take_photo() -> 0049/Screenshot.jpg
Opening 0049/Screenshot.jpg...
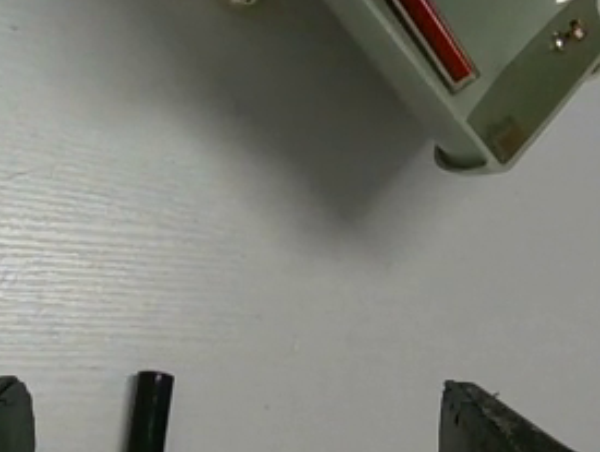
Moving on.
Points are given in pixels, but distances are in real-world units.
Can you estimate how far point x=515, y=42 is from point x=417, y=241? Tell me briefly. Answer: Around 4.4 in.
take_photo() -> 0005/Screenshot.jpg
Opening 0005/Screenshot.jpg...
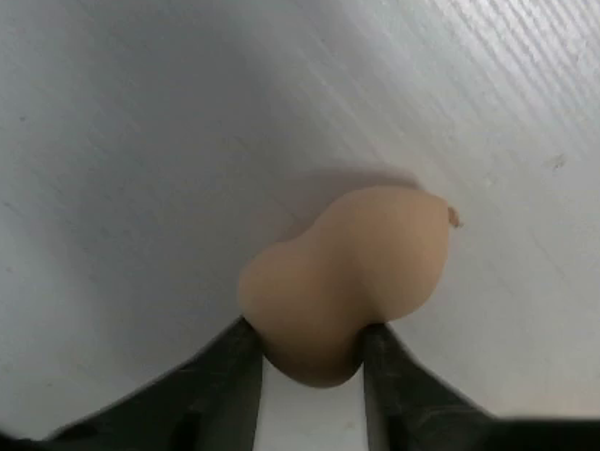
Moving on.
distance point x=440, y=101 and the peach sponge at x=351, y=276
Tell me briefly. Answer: Roughly 1.9 in in a straight line.
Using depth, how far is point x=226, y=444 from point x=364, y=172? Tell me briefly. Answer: roughly 3.0 in
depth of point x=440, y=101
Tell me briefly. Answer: The camera is 5.4 in from point x=440, y=101.
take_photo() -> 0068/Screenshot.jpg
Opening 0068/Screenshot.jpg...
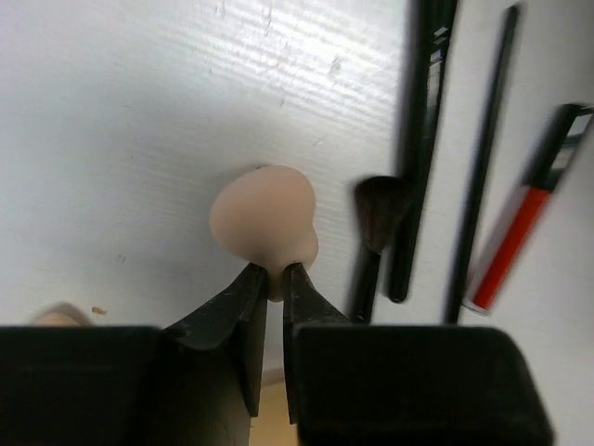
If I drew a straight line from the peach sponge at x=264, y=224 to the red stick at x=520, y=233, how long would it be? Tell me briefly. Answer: Around 4.8 in, point to point.
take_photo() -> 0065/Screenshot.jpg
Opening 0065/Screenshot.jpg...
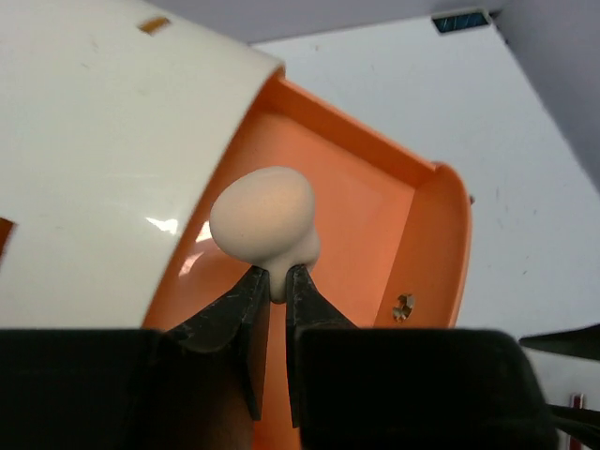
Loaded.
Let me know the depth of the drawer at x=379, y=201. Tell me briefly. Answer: About 9.7 in from the camera.
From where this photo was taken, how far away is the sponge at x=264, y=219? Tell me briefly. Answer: Looks like 5.1 in.
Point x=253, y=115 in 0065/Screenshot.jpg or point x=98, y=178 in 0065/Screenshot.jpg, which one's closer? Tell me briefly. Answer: Point x=98, y=178 in 0065/Screenshot.jpg.
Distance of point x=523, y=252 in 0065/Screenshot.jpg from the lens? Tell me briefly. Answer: 18.5 in, roughly.
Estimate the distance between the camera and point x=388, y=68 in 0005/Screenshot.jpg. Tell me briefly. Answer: Approximately 5.3 in.
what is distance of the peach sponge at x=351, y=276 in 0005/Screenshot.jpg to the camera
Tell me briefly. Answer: It's 4.9 in away.
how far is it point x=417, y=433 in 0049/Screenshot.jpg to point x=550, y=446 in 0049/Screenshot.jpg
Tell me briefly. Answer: Around 10.2 in, point to point.
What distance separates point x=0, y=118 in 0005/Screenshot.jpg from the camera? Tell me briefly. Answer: 5.6 in from the camera.
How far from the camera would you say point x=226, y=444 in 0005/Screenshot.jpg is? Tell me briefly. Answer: Point x=226, y=444 in 0005/Screenshot.jpg sits about 3.7 in away.
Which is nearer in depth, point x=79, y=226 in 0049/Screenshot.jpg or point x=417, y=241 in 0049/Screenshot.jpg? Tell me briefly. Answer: point x=79, y=226 in 0049/Screenshot.jpg
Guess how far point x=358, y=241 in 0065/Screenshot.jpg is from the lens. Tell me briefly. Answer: Roughly 9.1 in from the viewpoint.
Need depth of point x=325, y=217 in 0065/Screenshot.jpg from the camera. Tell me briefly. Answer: Maybe 9.0 in.
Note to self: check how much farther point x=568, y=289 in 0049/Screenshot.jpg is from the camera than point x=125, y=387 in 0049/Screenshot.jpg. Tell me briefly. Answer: Point x=568, y=289 in 0049/Screenshot.jpg is 4.4 in farther back.
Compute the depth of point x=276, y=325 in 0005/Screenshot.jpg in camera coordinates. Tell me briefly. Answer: That's 5.0 in.
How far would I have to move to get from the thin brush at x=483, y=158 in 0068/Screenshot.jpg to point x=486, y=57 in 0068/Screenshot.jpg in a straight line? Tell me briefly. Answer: About 1.7 in apart.
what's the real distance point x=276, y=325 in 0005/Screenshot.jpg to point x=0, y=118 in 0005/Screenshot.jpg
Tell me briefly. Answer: It comes to 3.3 in.
